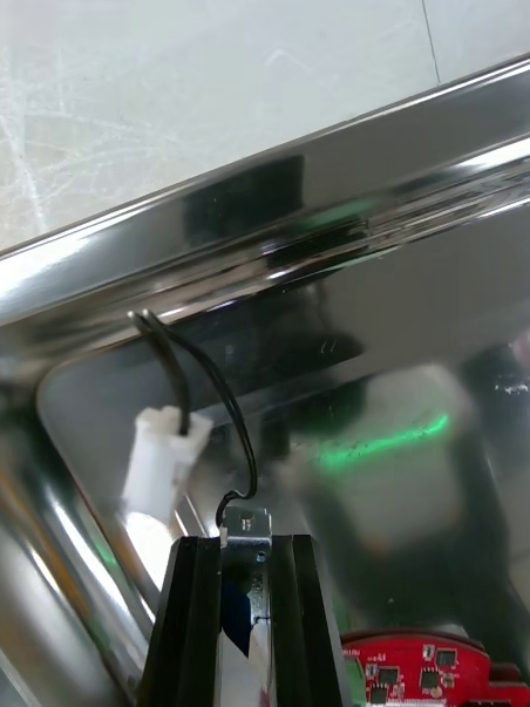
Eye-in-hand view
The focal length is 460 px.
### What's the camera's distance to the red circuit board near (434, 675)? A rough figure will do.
approx. 152 mm

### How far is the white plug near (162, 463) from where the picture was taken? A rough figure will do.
approx. 126 mm

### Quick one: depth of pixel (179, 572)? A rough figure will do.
approx. 94 mm

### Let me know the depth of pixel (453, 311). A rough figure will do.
approx. 115 mm

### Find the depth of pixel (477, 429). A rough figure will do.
approx. 127 mm

